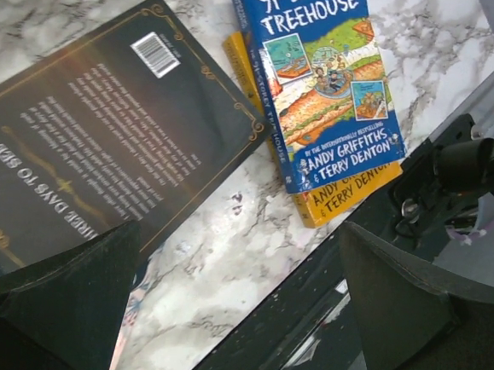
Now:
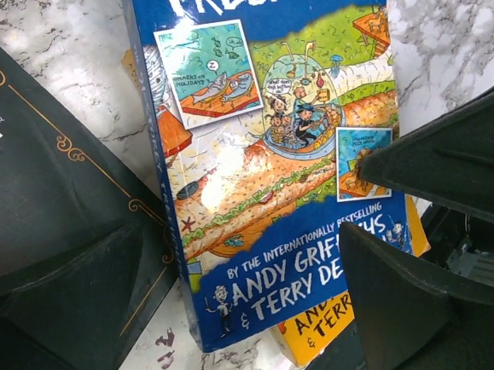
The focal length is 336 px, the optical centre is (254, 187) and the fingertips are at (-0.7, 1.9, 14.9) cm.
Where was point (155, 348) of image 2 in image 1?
[231, 201]
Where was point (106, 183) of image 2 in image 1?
[223, 92]
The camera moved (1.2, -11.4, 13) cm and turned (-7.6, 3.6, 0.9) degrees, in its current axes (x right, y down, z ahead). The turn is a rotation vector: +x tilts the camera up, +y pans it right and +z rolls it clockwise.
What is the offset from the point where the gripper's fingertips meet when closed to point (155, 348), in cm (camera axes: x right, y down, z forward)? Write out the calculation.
Match in image 1: (231, 201)
Lens distortion: small
Without the rotation = (231, 201) rotated by (7.6, -3.6, -0.9) degrees = (209, 157)
Parallax in y = 157 − 348 = -191 px
Pixels from centre = 157 − 187 = -30 px
Depth = (focal length × move down − pixels from centre × move ahead) / parallax = (336 × (-11.4) − (-30) × 13) / (-191) = (-3830.4 − (-390)) / (-191) = -3440.4 / (-191) = 18.0 cm
Right of the camera = (x − centre x) × depth / focal length = (155 − 254) × 18.0 / 336 = -5.3 cm
Down from the camera = (y − centre y) × depth / focal length = (348 − 187) × 18.0 / 336 = 8.6 cm
From the fingertips = (right, down, depth) − fingertips = (-5.3, 8.6, 18.0) − (-0.7, 1.9, 14.9) = (-4.6, 6.7, 3.1) cm
Is that point where the fingertips would close? no
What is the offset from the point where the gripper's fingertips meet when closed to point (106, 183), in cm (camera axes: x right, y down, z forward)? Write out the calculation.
Match in image 1: (223, 92)
Lens distortion: small
Without the rotation = (223, 92) rotated by (7.6, -3.6, -0.9) degrees = (198, 41)
Parallax in y = 41 − 183 = -142 px
Pixels from centre = 41 − 187 = -146 px
Depth = (focal length × move down − pixels from centre × move ahead) / parallax = (336 × (-11.4) − (-146) × 13) / (-142) = (-3830.4 − (-1898)) / (-142) = -1932.4 / (-142) = 13.6 cm
Right of the camera = (x − centre x) × depth / focal length = (106 − 254) × 13.6 / 336 = -6.0 cm
Down from the camera = (y − centre y) × depth / focal length = (183 − 187) × 13.6 / 336 = -0.2 cm
From the fingertips = (right, down, depth) − fingertips = (-6.0, -0.2, 13.6) − (-0.7, 1.9, 14.9) = (-5.3, -2.1, -1.3) cm
Is that point where the fingertips would close? no
